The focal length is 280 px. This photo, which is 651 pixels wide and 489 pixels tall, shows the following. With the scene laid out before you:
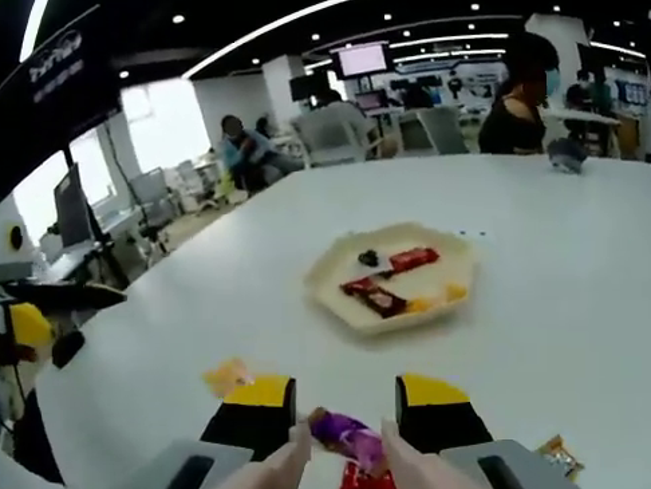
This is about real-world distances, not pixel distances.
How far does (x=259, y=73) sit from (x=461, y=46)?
15.457ft

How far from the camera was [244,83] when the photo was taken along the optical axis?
220.19 inches

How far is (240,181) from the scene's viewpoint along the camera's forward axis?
8.618 ft

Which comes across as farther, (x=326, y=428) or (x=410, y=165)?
(x=410, y=165)

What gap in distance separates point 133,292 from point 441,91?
6370mm

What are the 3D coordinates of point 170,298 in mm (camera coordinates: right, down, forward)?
(-289, 98, 466)

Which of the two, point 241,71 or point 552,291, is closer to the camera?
point 552,291

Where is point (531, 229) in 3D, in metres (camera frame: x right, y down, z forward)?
(0.325, -0.024, 0.365)

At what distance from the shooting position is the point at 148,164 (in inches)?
162.66

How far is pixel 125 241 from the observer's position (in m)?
2.075

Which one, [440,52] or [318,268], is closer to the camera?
[318,268]

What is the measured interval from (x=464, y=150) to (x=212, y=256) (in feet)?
4.004

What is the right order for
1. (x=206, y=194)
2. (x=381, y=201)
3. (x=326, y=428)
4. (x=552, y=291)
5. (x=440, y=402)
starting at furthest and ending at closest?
(x=206, y=194)
(x=381, y=201)
(x=552, y=291)
(x=326, y=428)
(x=440, y=402)

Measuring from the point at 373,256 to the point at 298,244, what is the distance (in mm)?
191

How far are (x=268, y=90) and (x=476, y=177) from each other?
6.456 m

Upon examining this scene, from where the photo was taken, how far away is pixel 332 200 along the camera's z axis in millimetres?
714

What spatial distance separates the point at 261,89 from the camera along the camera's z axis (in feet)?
19.600

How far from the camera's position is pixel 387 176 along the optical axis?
31.30 inches

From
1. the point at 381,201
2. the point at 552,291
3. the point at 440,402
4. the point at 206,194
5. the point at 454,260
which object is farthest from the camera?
the point at 206,194

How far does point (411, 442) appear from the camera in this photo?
6.4cm

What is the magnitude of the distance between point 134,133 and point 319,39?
403.8cm

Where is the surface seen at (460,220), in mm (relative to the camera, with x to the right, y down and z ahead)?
(233, -42, 453)

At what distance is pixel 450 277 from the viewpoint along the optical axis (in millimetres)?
319
